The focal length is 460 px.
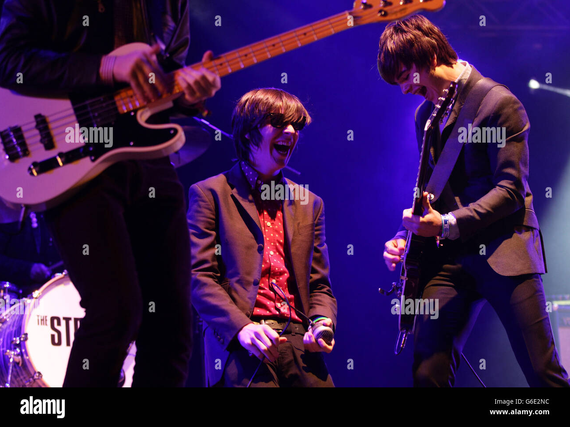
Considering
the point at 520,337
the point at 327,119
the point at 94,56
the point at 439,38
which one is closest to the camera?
the point at 94,56

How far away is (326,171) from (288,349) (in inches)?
85.0

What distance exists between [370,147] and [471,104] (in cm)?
190

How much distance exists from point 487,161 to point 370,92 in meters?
2.02

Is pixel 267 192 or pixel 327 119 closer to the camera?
pixel 267 192

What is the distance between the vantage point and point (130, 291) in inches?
53.4

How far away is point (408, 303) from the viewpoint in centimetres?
228

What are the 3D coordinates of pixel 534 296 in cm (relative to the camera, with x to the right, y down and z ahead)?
(111, 37, 205)

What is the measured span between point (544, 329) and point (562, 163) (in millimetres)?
3263

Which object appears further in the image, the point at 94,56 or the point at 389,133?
the point at 389,133

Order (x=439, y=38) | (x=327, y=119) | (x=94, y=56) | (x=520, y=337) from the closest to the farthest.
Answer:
1. (x=94, y=56)
2. (x=520, y=337)
3. (x=439, y=38)
4. (x=327, y=119)

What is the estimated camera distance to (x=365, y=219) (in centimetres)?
419

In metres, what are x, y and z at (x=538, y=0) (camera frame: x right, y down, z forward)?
(2.39, -2.01, 4.35)

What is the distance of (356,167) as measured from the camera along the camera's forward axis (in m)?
4.16

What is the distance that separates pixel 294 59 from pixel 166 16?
2341 mm

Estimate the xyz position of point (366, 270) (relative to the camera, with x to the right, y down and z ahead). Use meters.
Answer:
(0.75, 0.52, 4.22)

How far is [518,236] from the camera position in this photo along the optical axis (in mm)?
2153

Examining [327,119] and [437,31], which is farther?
[327,119]

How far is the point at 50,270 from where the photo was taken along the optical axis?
3.67 m

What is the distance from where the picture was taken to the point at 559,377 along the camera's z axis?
6.45 ft

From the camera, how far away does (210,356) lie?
7.48 ft

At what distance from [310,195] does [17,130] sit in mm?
1578

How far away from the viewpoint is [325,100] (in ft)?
13.1
